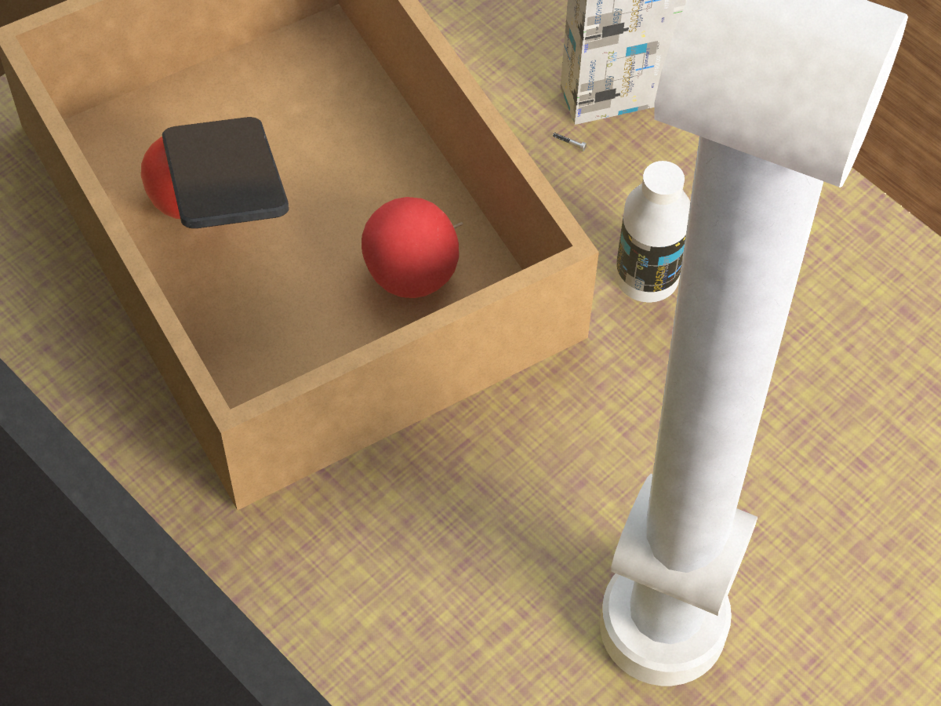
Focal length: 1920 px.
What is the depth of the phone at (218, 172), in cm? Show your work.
Physical span ≈ 7.6 cm
Edge pixels: (172, 179), (275, 164)
Span in pixels = √((275 − 172)² + (179 − 164)²) = 104 px
Distance from the camera = focal length × physical span ÷ span in pixels = 1920 × 7.6 ÷ 104 = 140.3 cm
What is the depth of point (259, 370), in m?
1.46
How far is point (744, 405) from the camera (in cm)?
95.6
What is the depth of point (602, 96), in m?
1.55
